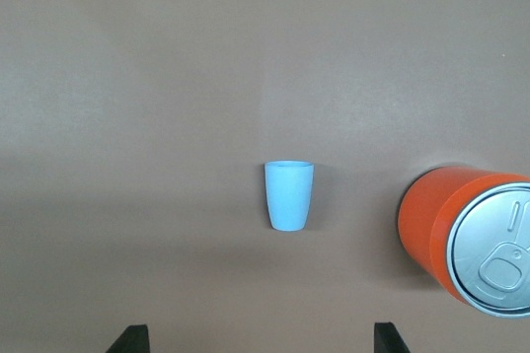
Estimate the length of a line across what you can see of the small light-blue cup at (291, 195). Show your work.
Actual size ~ 7.6 cm
Opposite edges: (265, 195), (311, 195)
Size in the image = 311 - 265 = 46 px
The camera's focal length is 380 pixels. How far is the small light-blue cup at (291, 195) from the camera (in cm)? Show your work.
Distance = focal length * actual size / size in the image = 380 * 7.6 / 46 = 62.8 cm
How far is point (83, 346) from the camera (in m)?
0.721
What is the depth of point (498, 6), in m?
0.612
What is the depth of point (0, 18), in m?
0.651
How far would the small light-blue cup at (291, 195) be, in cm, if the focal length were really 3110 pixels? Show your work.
Distance = focal length * actual size / size in the image = 3110 * 7.6 / 46 = 513.8 cm
